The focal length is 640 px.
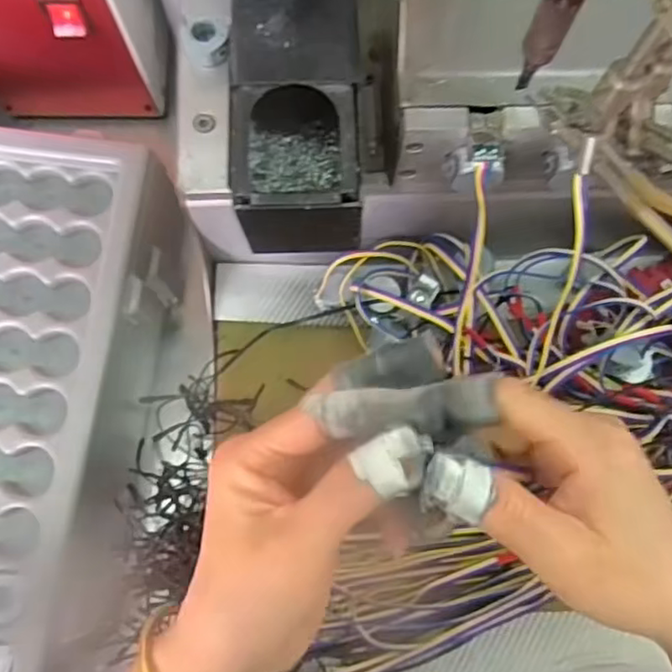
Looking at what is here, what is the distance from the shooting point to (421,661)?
376 millimetres

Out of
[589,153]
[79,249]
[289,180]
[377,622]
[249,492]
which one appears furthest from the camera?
[79,249]

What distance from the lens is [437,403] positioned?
0.719ft

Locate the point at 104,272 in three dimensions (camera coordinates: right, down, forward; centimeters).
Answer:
(-14.5, -4.0, 40.2)

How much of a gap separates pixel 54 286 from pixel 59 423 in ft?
0.31

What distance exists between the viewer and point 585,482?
0.22 meters

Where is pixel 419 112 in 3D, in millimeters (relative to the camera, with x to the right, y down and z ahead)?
(35, -95, 271)

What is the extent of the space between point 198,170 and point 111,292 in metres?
0.12

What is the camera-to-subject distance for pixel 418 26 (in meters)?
0.27

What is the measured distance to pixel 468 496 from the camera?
210 mm

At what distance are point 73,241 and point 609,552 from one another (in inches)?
14.98

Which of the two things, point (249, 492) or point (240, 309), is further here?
point (240, 309)

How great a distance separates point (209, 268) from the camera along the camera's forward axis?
0.41 m

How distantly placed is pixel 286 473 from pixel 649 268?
0.29 m

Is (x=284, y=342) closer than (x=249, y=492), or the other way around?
(x=249, y=492)

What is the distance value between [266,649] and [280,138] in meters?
0.23

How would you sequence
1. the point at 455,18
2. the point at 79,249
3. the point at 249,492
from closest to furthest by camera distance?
the point at 249,492
the point at 455,18
the point at 79,249

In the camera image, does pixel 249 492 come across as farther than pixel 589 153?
Yes

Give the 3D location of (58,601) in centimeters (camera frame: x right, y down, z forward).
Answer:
(-15.8, 15.1, 36.3)

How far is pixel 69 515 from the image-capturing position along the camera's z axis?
0.37 m

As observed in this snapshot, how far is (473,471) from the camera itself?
0.21 metres

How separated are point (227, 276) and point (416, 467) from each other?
0.805 ft

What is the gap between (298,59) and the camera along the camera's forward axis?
0.27 metres
